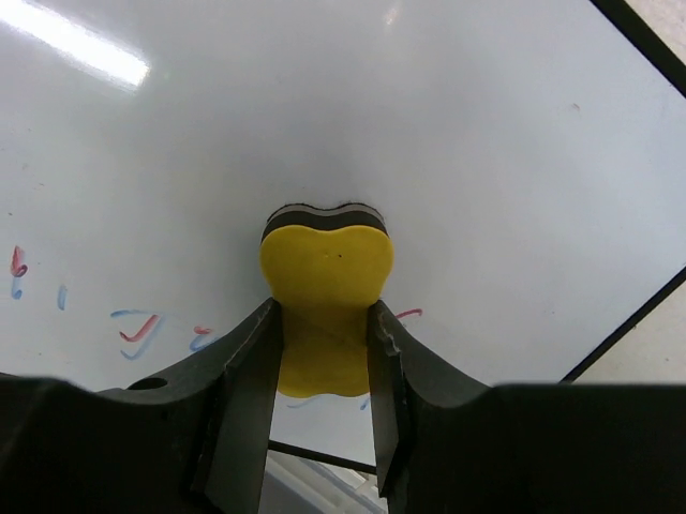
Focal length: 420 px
How much distance separates the camera from pixel (287, 319)?
[A] 86 millimeters
[B] 141 millimeters
=> B
how much behind pixel (419, 155) is pixel (430, 268)
[A] 14 millimeters
[B] 8 millimeters
[C] 27 millimeters
=> C
Between pixel (317, 262) and pixel (481, 196), which is nearer the lens?
[A] pixel (317, 262)
[B] pixel (481, 196)
=> A
Determine the distance from pixel (430, 268) to pixel (419, 155).
[A] 78 millimeters
[B] 113 millimeters
[C] 163 millimeters
[D] 54 millimeters
=> D
What is the distance between the camera and pixel (625, 254)?
[A] 181 millimeters
[B] 272 millimeters
=> A
